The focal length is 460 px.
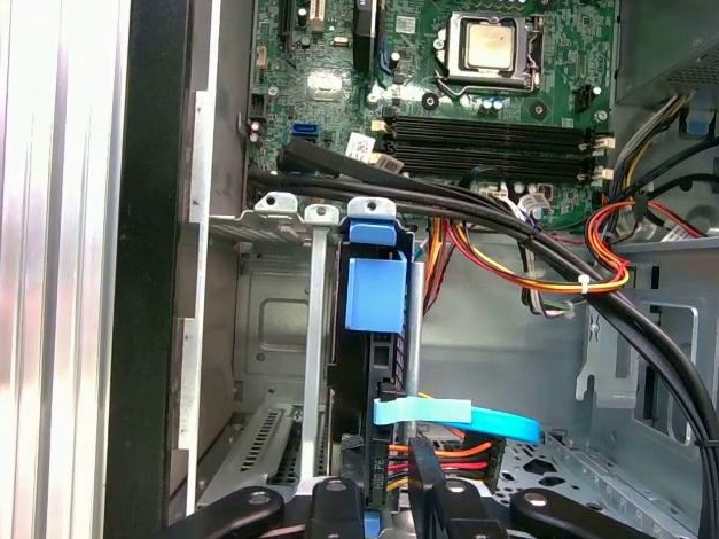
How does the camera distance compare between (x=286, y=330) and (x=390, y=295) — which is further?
(x=286, y=330)

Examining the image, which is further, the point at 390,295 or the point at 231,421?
the point at 231,421

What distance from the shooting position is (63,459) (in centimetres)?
31.5

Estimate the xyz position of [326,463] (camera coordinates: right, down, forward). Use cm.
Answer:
(-1.2, 7.2, 16.6)

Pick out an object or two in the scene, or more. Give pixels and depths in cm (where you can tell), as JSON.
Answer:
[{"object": "light blue data cable", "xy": [463, 414]}, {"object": "disk", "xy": [374, 341], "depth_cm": 16.8}, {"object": "metal drive cage", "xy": [317, 340], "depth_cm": 16.5}]

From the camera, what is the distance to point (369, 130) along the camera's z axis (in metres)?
0.30

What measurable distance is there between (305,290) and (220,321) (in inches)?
2.59

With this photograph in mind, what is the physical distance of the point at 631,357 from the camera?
264 mm

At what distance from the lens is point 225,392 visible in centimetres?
27.8

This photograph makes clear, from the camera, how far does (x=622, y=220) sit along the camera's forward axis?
0.30 meters

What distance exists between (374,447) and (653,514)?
152 mm

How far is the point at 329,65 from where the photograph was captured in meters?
0.30

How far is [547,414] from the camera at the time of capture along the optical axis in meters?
0.32

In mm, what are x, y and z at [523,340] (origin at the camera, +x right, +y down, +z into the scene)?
(118, 51, 324)

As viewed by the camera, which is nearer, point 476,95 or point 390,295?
point 390,295

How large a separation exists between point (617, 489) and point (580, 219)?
16.7 cm

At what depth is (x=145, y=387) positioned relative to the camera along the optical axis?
14.4 centimetres

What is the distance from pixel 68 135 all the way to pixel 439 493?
0.34 metres
